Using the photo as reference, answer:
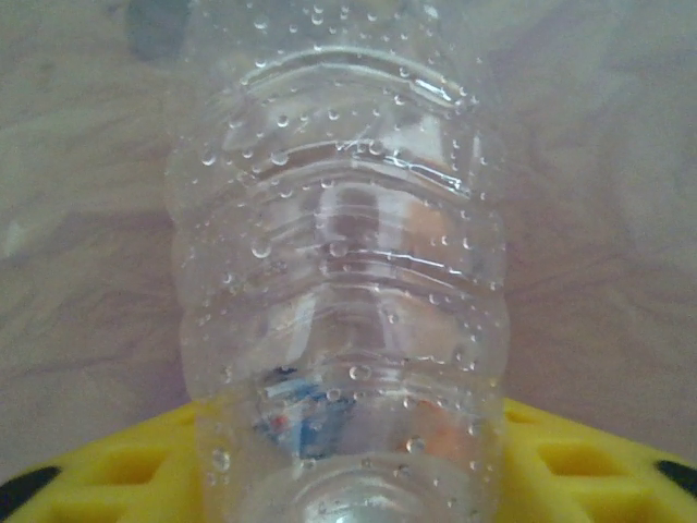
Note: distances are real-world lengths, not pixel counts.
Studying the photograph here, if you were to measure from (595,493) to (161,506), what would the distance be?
2.32 inches

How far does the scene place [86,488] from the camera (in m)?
0.060

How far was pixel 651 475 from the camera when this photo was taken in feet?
0.197

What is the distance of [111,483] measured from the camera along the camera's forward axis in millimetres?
68

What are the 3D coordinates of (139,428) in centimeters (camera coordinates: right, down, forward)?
(-3.8, 3.0, 7.7)

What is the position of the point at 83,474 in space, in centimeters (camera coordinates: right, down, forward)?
(-4.0, 3.2, 6.3)

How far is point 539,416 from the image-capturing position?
3.16 inches

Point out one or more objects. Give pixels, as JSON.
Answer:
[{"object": "clear ribbed bottle", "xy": [338, 251]}]

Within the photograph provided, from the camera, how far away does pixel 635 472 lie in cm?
6.2

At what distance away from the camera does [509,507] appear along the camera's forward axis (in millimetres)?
72

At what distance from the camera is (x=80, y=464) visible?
65mm

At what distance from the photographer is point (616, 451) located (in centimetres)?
6.8

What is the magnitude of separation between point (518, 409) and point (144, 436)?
0.228 ft
